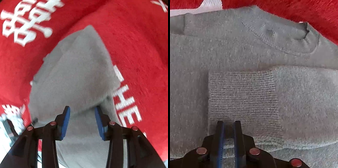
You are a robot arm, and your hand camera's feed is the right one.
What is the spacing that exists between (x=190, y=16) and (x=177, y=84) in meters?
0.106

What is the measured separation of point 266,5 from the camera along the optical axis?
21.2cm

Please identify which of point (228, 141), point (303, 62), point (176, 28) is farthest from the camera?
point (303, 62)

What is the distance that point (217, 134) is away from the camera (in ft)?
0.325

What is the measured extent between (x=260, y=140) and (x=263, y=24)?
17.1 centimetres

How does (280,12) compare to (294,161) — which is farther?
(280,12)

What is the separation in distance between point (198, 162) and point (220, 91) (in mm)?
81

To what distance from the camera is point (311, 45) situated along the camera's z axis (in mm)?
237

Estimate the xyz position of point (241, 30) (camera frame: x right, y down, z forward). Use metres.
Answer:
(-0.016, -0.078, 0.182)

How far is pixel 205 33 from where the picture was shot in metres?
0.157

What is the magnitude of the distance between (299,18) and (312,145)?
23.4cm

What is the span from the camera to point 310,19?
243 mm

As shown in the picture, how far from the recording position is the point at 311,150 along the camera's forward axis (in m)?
0.160

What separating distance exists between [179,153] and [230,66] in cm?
11.0

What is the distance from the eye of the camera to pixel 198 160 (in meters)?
0.067

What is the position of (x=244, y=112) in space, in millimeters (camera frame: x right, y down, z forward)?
(-9, 30, 136)

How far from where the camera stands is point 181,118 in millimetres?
114

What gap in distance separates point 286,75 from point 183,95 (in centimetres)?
12.5

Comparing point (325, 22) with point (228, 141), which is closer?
point (228, 141)

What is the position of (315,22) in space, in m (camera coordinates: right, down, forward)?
(0.140, -0.133, 0.252)

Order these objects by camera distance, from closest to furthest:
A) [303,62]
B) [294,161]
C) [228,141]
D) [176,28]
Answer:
[294,161] < [228,141] < [176,28] < [303,62]

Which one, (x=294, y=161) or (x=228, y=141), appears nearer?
(x=294, y=161)

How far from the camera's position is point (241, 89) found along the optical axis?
0.470ft
